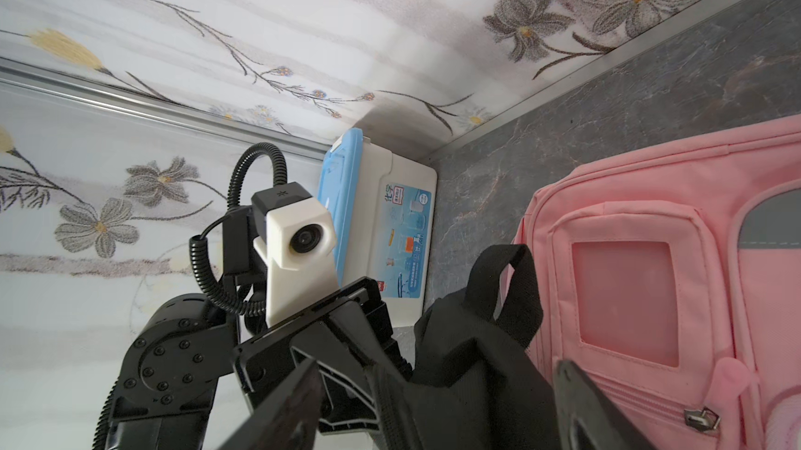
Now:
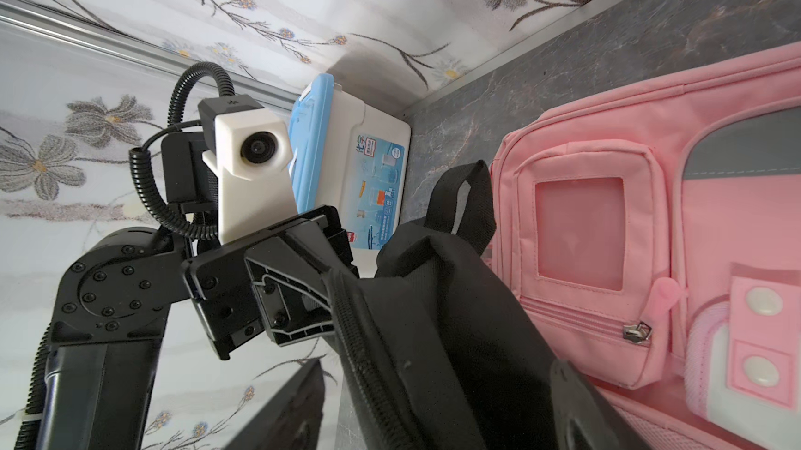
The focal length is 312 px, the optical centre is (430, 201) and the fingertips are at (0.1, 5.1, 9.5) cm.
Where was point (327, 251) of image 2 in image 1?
[368, 337]
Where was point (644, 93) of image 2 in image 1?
[684, 153]
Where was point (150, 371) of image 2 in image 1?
[198, 443]
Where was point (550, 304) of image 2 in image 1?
[596, 376]
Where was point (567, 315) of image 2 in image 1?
[617, 390]
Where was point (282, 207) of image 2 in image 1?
[325, 286]
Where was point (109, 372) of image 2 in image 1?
[162, 447]
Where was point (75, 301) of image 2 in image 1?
[135, 376]
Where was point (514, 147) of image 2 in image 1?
[546, 204]
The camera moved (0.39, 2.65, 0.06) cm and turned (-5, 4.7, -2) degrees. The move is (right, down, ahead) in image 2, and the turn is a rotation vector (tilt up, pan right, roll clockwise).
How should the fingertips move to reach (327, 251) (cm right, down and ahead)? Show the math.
Same point in image 1: (368, 337)
Lens distortion: small, but non-square pixels can throw off triangulation
Depth: about 17.8 cm
Right of the camera: about -5.9 cm
Down from the camera: about 2.6 cm
From the fingertips = (right, down, depth) - fingertips = (-5.9, 2.6, 17.8) - (0.1, 5.1, 9.5) = (-6.0, -2.5, 8.3) cm
Is that point where the fingertips would close? no
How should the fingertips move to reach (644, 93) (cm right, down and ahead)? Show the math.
Same point in image 1: (684, 153)
Lens distortion: small, but non-square pixels can throw off triangulation
Depth: about 21.1 cm
Right of the camera: about 14.4 cm
Down from the camera: about -6.8 cm
From the fingertips = (right, down, depth) - fingertips = (14.4, -6.8, 21.1) - (0.1, 5.1, 9.5) = (14.3, -11.9, 11.6) cm
Is that point where the fingertips would close? no
